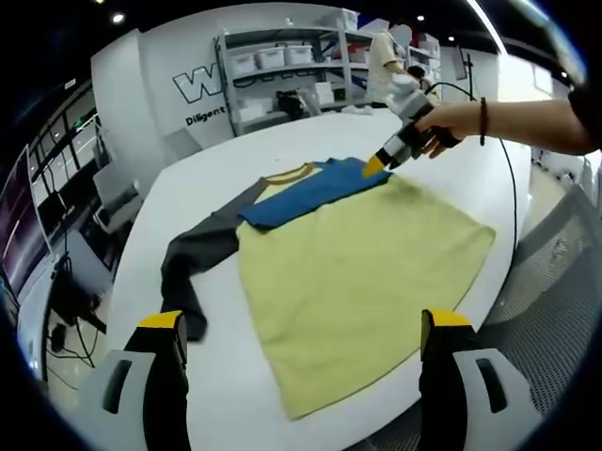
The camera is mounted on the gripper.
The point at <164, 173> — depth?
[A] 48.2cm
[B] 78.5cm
[B]
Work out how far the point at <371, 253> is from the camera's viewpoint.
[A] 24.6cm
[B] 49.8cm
[A]
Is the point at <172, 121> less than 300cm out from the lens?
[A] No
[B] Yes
[B]
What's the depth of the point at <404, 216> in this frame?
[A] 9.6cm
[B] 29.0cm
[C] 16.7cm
[B]
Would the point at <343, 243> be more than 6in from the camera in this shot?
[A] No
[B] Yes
[B]
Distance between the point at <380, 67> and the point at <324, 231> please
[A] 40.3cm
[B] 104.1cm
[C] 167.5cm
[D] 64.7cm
[C]
